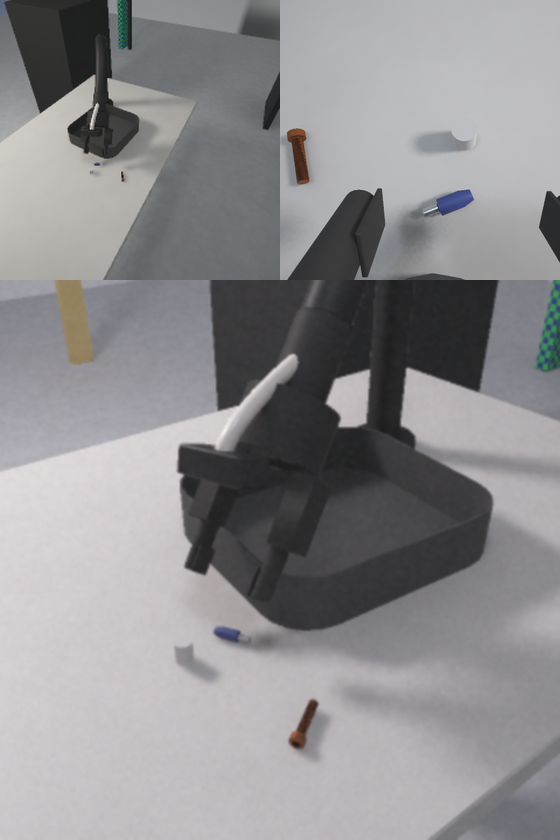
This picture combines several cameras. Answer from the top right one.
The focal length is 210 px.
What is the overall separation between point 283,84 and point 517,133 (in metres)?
0.21

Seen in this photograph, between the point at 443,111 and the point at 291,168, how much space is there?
0.12 metres

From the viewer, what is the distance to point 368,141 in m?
0.17

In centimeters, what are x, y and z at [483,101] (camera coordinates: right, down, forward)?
(4.8, -2.9, 15.9)

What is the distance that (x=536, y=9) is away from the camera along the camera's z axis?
178 mm

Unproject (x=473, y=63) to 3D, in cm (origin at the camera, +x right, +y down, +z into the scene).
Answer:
(4.4, -6.2, 17.2)

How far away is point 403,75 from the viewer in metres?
0.18

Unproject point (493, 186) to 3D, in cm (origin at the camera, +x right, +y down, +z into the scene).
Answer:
(4.8, 3.1, 13.7)

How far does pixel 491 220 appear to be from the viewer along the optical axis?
0.13 metres

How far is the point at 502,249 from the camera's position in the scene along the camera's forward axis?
0.408 ft

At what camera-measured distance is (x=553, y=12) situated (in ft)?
0.57

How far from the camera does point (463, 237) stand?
0.430ft

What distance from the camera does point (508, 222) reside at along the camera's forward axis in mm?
129

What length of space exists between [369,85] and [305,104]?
0.189 ft

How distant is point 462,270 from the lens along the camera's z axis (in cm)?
12.5
